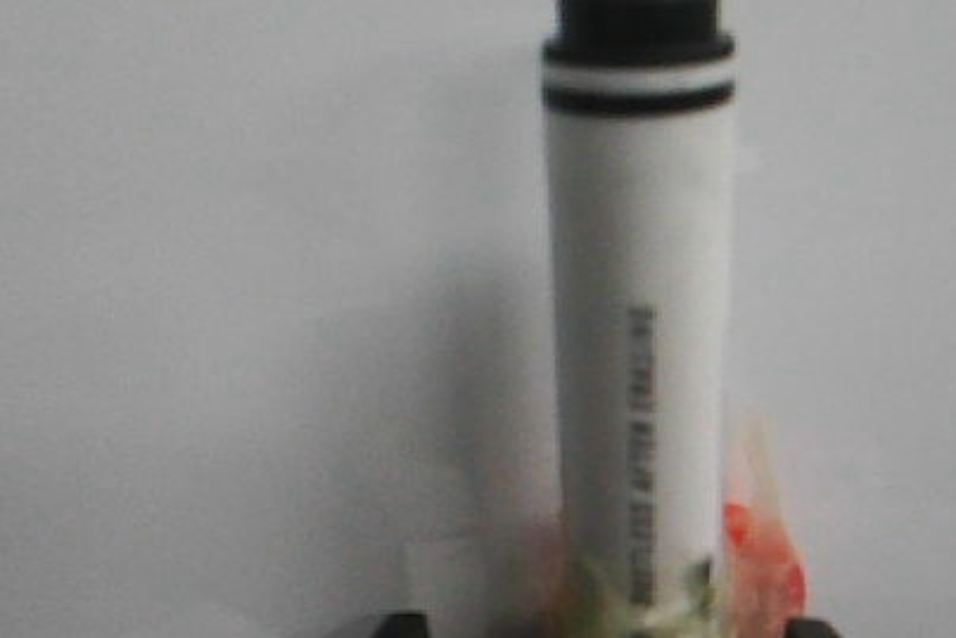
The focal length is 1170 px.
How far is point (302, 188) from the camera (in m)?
0.107
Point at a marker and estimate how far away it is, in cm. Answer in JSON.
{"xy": [641, 55], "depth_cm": 9.0}
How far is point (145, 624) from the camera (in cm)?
11.8
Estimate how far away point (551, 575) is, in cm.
13.3
